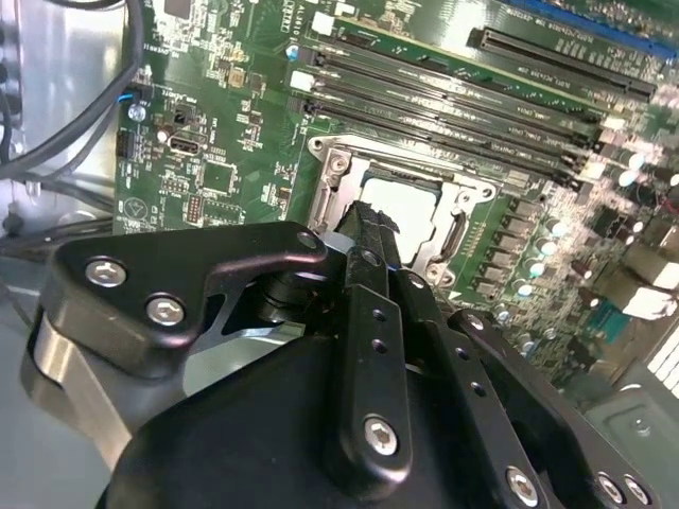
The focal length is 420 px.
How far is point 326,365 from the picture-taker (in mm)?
80

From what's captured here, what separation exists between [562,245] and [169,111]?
225 millimetres

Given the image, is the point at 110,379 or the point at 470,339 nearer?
the point at 110,379

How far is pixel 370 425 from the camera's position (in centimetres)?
6.3

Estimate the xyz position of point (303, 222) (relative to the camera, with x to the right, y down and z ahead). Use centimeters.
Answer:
(-1.8, -1.7, 23.1)

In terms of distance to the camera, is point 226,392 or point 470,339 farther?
point 470,339

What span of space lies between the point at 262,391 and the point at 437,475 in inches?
1.23

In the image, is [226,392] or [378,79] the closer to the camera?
[226,392]

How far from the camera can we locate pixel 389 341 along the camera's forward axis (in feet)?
0.28

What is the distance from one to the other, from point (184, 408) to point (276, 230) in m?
0.06

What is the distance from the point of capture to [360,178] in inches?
8.35

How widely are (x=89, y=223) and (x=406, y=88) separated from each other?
188 millimetres

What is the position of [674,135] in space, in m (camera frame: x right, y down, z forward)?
(0.174, -0.061, 0.215)

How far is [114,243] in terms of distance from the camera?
77 mm

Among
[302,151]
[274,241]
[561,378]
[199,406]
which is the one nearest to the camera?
[199,406]

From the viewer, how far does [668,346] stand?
228 mm

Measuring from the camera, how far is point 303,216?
22.9 centimetres

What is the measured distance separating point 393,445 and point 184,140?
17.6cm

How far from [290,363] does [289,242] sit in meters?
0.04

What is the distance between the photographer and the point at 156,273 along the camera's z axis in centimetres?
7.6

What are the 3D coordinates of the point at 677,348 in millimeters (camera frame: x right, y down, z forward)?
(183, 52, 224)

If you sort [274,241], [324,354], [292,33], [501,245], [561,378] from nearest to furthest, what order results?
[324,354] < [274,241] < [292,33] < [501,245] < [561,378]

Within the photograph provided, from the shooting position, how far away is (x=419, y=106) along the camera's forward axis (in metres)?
0.20
